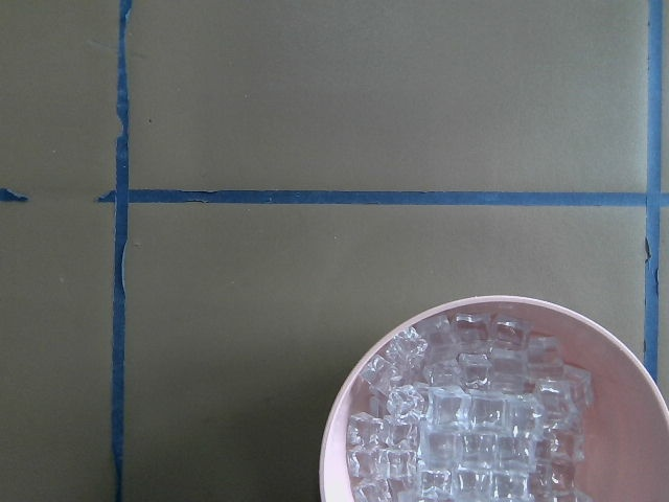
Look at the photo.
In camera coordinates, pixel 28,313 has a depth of 37.5 centimetres.
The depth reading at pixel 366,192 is 36.8 centimetres.
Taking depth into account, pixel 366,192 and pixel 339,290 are 7.7 centimetres apart.
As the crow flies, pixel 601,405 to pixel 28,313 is 42.1 centimetres.
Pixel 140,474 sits 37.4 centimetres from the camera.
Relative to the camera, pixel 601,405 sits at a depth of 31.6 centimetres.
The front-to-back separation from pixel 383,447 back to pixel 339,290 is 5.0 centimetres.
